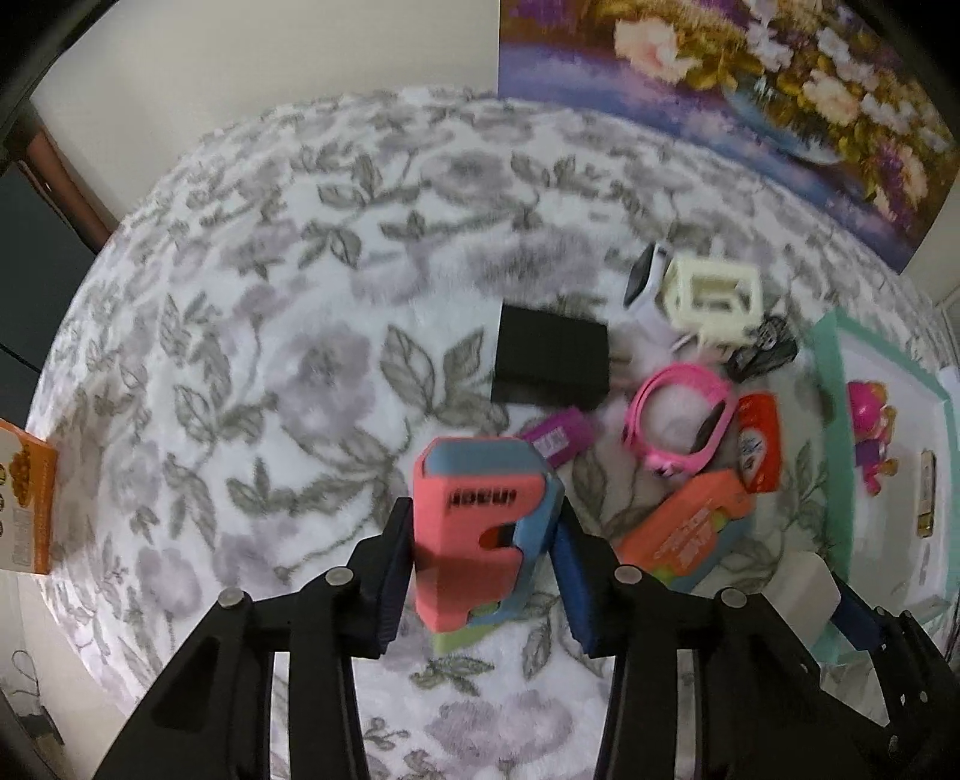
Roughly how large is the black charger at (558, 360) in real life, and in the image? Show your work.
Real size ≈ 5.0 cm
Endpoints: (496, 352), (609, 367)
Size in pixels = √((609 - 496)² + (367 - 352)²) = 114 px
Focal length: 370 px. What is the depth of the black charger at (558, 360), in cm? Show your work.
Depth = focal length · real size / size in pixels = 370 · 5.0 / 114 = 16.2 cm
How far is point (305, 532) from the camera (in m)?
0.159
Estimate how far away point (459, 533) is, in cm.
9.1
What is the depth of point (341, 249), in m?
0.214
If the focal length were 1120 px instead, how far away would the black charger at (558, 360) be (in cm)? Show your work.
Depth = focal length · real size / size in pixels = 1120 · 5.0 / 114 = 49.1 cm
